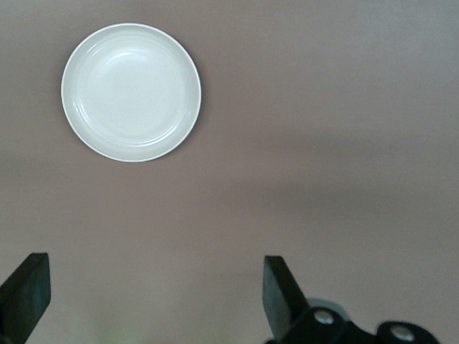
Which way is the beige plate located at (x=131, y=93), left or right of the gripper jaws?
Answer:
left
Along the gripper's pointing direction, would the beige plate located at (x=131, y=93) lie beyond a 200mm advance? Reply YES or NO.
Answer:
YES
